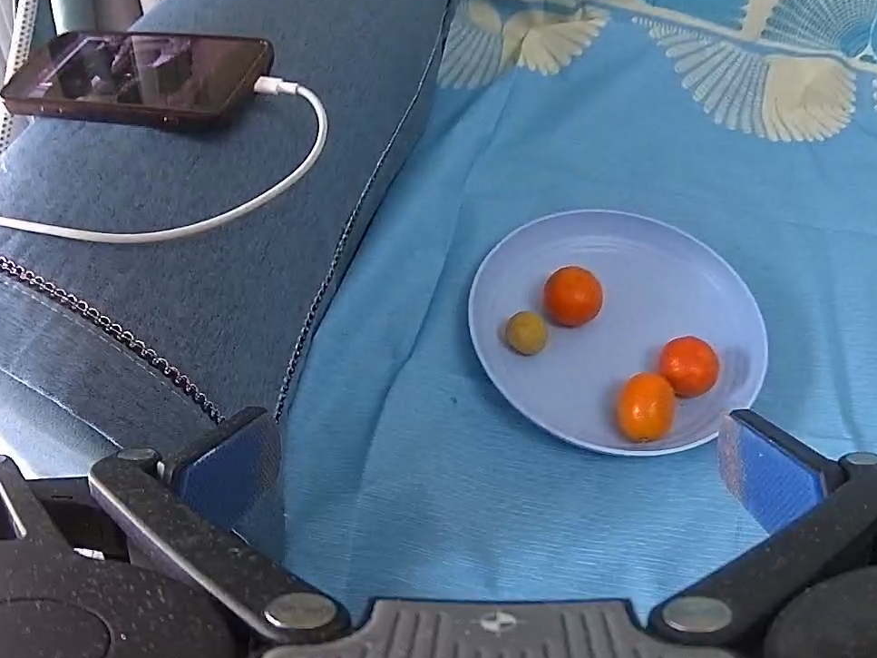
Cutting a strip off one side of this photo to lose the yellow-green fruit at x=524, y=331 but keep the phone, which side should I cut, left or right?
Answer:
right
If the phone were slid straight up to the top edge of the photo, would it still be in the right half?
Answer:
no
